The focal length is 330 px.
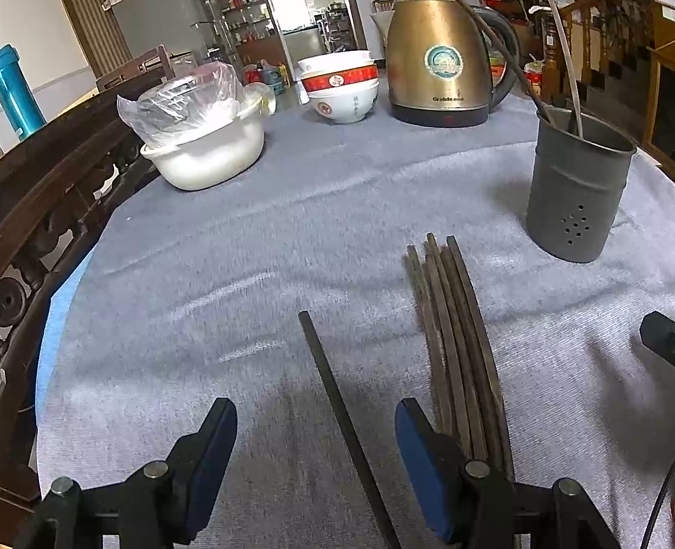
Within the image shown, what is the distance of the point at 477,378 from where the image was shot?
159 mm

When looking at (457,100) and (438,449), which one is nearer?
(438,449)

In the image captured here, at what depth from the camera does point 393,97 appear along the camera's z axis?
44.3 centimetres

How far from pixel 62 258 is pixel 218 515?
421 millimetres

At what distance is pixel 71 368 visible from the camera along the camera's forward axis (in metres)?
0.221

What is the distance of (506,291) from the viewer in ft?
0.671

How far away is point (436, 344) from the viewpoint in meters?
0.177

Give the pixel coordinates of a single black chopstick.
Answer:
(347, 425)

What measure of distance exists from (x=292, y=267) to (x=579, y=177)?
0.222 m

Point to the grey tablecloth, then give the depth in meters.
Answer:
(260, 252), 0.281 meters

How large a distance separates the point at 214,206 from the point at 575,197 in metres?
0.354

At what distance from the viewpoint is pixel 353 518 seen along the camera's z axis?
0.125 meters

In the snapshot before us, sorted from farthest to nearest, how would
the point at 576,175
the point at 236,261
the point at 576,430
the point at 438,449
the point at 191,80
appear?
1. the point at 191,80
2. the point at 236,261
3. the point at 576,175
4. the point at 576,430
5. the point at 438,449

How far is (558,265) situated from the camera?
0.214m

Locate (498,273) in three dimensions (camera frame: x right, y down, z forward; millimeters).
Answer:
(115, -4, 217)

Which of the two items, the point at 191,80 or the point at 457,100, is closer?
the point at 191,80

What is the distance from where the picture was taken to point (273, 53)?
135.76 inches

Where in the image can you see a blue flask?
(14, 89)

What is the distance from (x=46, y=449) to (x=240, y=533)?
0.638ft

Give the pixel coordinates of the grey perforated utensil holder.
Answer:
(580, 192)

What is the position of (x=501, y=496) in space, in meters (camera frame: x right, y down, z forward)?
(0.041, 0.051, 0.059)

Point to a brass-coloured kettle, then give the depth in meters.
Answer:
(441, 67), 0.363 meters
